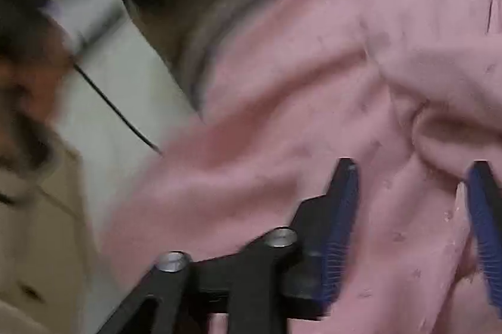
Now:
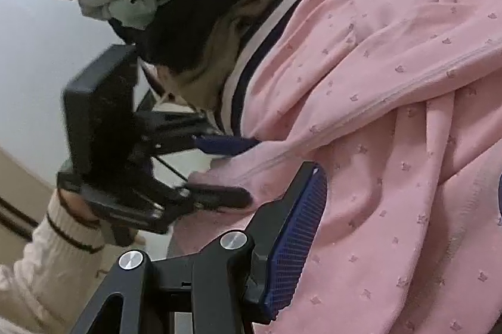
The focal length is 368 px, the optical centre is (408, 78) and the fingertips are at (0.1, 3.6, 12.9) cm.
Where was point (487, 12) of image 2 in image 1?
out of view
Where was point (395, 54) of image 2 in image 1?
[420, 84]
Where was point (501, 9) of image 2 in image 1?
out of view
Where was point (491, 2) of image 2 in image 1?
out of view
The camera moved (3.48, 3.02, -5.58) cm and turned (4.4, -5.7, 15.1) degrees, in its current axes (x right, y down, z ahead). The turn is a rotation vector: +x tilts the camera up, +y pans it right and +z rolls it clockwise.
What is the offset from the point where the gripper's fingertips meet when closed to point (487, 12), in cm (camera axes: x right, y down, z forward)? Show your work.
Same point in image 1: out of view, so can't triangulate
Depth ≈ 22.7 cm
Right of the camera ≈ 5.0 cm
Down from the camera ≈ -4.2 cm
Offset = (right, down, depth) − fingertips = (5.0, -4.2, 22.7) − (0.1, 3.6, 12.9) = (4.9, -7.8, 9.8) cm
Would the fingertips close on that exact spot? no
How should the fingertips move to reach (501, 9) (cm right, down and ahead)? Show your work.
Same point in image 1: out of view, so can't triangulate
Depth ≈ 22.1 cm
Right of the camera ≈ 5.7 cm
Down from the camera ≈ -4.3 cm
Offset = (right, down, depth) − fingertips = (5.7, -4.3, 22.1) − (0.1, 3.6, 12.9) = (5.6, -7.9, 9.2) cm
Would the fingertips close on that exact spot? no
